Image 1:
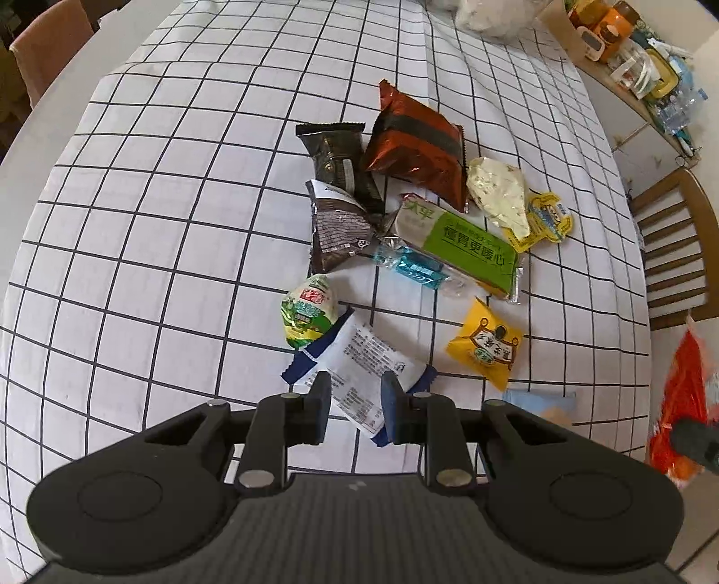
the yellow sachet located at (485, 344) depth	224 mm
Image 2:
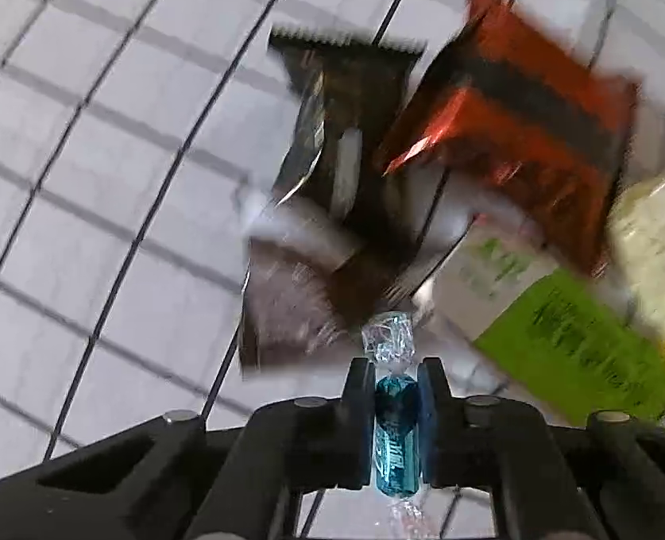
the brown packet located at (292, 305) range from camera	181 mm
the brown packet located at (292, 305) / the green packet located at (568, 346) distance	97 mm
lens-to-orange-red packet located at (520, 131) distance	179 mm
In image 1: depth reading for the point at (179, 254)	211 mm
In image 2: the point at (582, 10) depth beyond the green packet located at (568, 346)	49 mm
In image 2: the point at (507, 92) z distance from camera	177 mm
